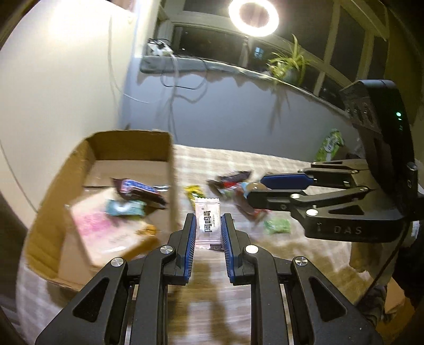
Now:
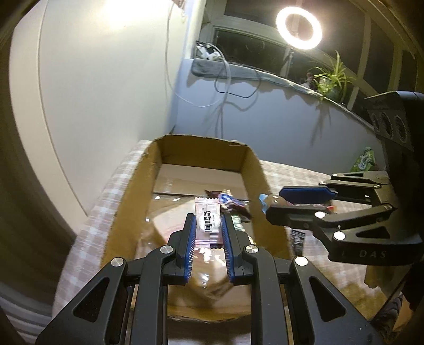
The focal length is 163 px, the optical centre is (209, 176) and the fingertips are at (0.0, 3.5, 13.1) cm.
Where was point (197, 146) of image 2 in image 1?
[126, 140]
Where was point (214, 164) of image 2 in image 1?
[142, 156]
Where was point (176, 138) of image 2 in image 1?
[105, 135]
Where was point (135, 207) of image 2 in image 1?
[61, 200]
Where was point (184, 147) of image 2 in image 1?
[112, 142]
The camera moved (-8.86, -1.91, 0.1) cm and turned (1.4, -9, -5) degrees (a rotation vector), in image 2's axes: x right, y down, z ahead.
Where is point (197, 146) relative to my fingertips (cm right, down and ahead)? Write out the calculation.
Same point in image 1: (126, 140)
Lens distortion: too large to triangulate
Estimated depth ≈ 29.2 cm
Right of the camera = (x - centre x) · depth / focal length = (197 - 209) · 29.2 / 163 = -2.1 cm
Down from the camera = (y - centre y) · depth / focal length = (146 - 176) · 29.2 / 163 = -5.4 cm
Offset = (right, down, depth) - fingertips = (-2.1, -5.4, 29.2) - (0.0, 3.5, 13.1) = (-2.1, -8.9, 16.1) cm
If I closed now, would that point be between the fingertips? no
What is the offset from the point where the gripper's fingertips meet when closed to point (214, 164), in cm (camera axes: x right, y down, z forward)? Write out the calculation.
Same point in image 1: (142, 156)
Lens distortion: too large to triangulate
Estimated depth ≈ 31.1 cm
Right of the camera ≈ 1.0 cm
Down from the camera ≈ -2.1 cm
Offset = (right, down, depth) - fingertips = (1.0, -2.1, 31.1) - (0.0, 3.5, 13.1) = (1.0, -5.6, 18.0) cm
If I closed now, would that point be between the fingertips? no
